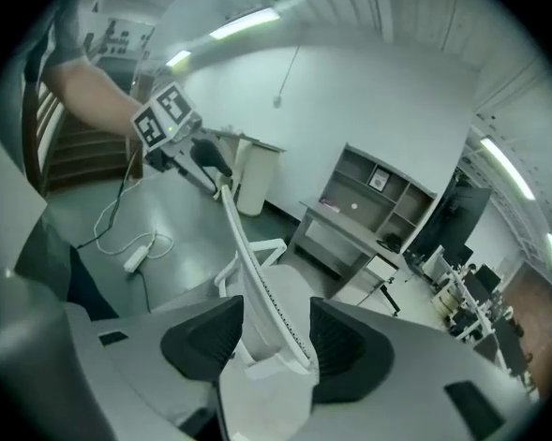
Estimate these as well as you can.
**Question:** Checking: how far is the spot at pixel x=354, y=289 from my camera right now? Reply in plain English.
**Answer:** The spot at pixel x=354, y=289 has a depth from the camera of 101 cm.

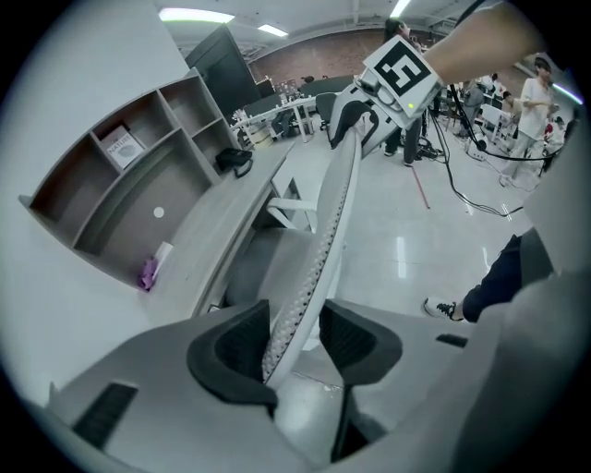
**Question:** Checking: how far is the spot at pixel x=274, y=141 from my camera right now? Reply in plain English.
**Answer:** The spot at pixel x=274, y=141 has a depth from the camera of 290 cm.

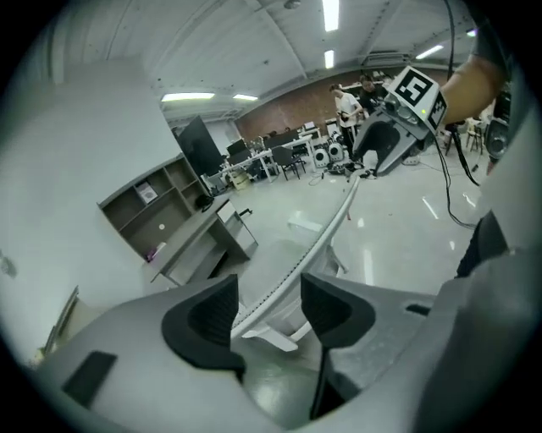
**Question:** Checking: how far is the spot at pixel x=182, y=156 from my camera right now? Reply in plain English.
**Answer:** The spot at pixel x=182, y=156 has a depth from the camera of 108 cm.

